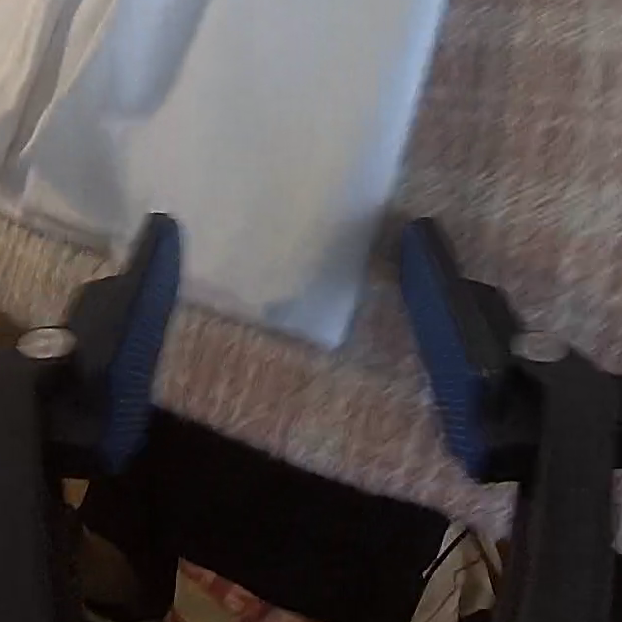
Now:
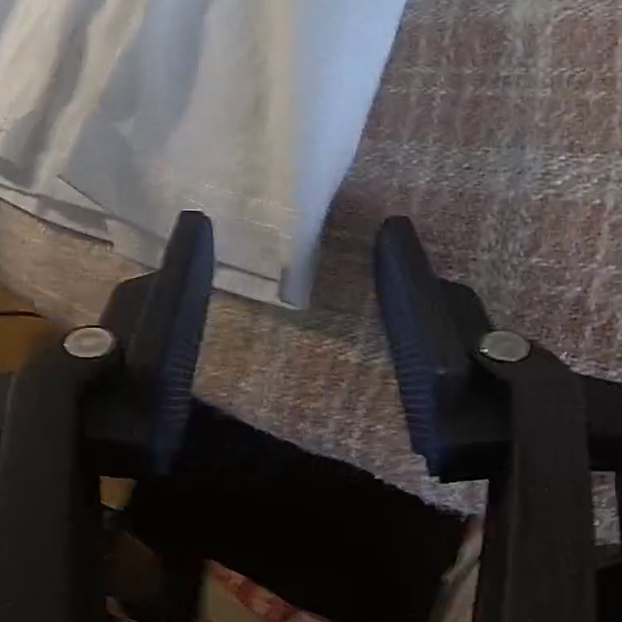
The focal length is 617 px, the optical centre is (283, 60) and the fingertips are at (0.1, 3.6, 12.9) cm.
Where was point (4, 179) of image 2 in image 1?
out of view
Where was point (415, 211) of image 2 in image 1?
[492, 247]
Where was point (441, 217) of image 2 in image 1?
[518, 254]
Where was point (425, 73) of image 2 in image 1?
[493, 100]
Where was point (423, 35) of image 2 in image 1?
[490, 57]
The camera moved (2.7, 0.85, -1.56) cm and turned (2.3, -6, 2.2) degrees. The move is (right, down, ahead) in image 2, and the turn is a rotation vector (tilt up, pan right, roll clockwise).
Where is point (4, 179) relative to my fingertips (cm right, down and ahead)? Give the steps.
In image 1: out of view, so can't triangulate
Depth by eye: about 22.7 cm
Right of the camera: about -11.2 cm
Down from the camera: about 4.8 cm
From the fingertips = (right, down, depth) - fingertips = (-11.2, 4.8, 22.7) - (0.1, 3.6, 12.9) = (-11.3, 1.2, 9.8) cm
Between the fingers? no
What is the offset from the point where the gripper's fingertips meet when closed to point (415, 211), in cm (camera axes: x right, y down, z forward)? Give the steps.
In image 1: (492, 247)
Lens distortion: noticeable, but triangulation still works here
Without the rotation = (492, 247) rotated by (-2.3, 6, -2.2) degrees = (578, 273)
Shift in x = 578 - 415 = 163 px
Pixels from centre = 578 - 283 = 295 px
Depth = (focal length * move right - pixels from centre * move ahead) / shift = (617 * 2.7 - 295 * (-1.56)) / 163 = (1665.9 - (-460.2)) / 163 = 2126.1 / 163 = 13.0 cm
Right of the camera = (x - centre x) * depth / focal length = (415 - 283) * 13.0 / 617 = 2.8 cm
Down from the camera = (y - centre y) * depth / focal length = (211 - 60) * 13.0 / 617 = 3.2 cm
From the fingertips = (right, down, depth) - fingertips = (2.8, 3.2, 13.0) - (0.1, 3.6, 12.9) = (2.7, -0.4, 0.1) cm
Between the fingers? maybe
